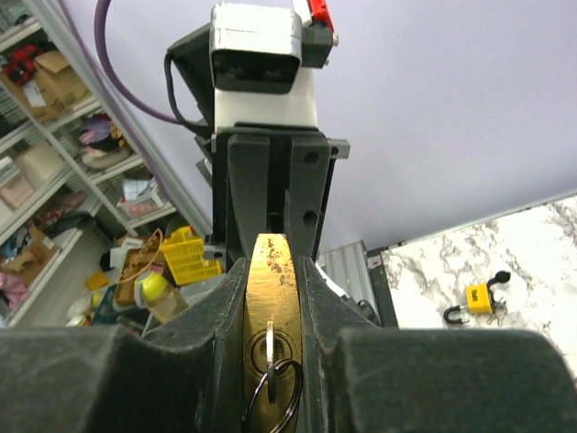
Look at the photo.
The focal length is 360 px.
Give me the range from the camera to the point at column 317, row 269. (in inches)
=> Approx. 5 inches.
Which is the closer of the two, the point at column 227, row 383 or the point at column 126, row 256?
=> The point at column 227, row 383.
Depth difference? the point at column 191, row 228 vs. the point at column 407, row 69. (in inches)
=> Approx. 66 inches.
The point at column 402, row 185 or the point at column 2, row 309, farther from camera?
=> The point at column 2, row 309.
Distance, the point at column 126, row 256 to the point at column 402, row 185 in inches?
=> Approx. 80 inches.
